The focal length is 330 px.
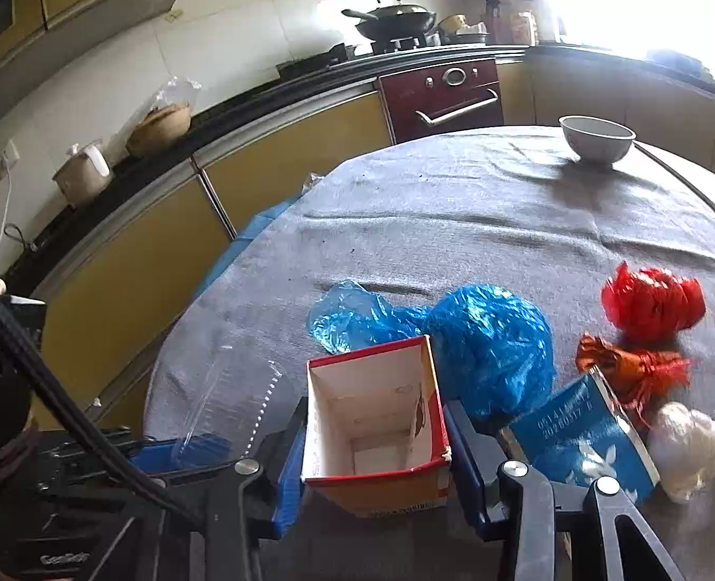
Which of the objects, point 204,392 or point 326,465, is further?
point 204,392

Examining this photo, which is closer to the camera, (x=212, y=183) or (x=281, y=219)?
(x=281, y=219)

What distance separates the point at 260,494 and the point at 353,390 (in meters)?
0.060

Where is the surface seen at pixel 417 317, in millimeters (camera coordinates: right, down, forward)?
(35, 15, 186)

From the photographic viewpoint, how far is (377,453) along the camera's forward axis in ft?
0.455

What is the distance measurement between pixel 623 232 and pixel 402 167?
1.044 feet

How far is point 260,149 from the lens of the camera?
1.662 feet

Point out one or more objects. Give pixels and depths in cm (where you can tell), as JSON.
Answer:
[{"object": "white bowl", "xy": [596, 138], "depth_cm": 30.0}, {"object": "grey cloth", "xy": [477, 222], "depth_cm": 29.7}, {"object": "oven", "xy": [446, 96], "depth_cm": 74.4}, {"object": "blue packet", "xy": [583, 439], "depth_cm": 9.7}, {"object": "white wad", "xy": [694, 449]}]

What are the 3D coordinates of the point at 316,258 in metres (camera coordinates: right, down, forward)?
(-0.041, -0.032, 0.328)

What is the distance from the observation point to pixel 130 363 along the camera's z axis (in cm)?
45.8

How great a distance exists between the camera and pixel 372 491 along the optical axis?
0.297 feet

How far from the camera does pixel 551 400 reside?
0.371 feet

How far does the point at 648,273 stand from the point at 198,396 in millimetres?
348

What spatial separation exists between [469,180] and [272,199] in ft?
1.132

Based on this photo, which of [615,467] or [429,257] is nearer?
[615,467]

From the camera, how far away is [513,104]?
1.007m

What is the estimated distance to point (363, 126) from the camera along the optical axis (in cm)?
62.5

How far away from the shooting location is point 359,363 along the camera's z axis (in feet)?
0.381
